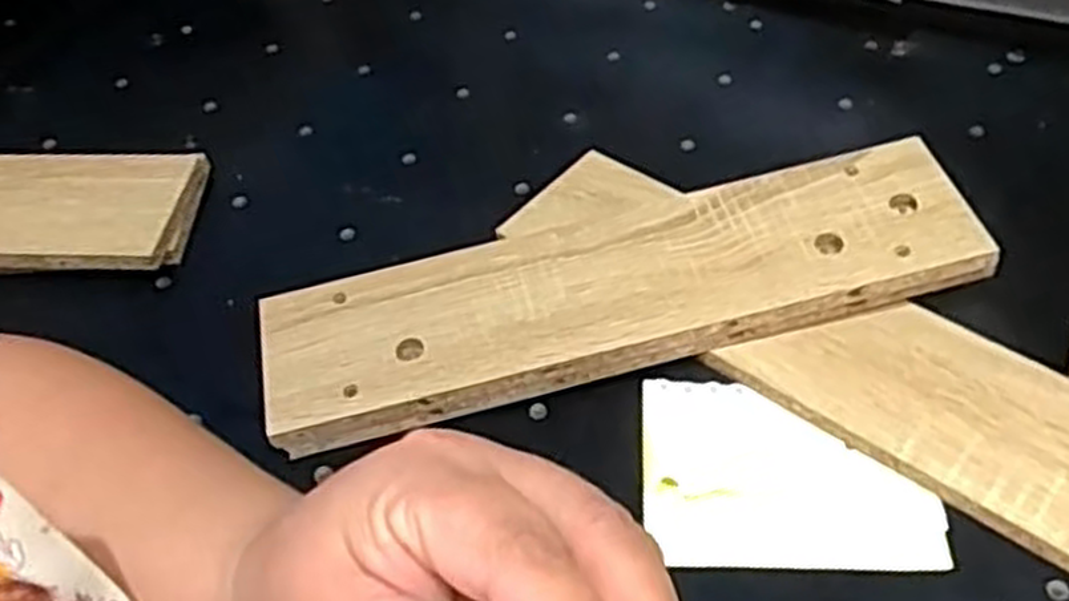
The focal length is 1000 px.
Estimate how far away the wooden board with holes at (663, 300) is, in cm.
53.1
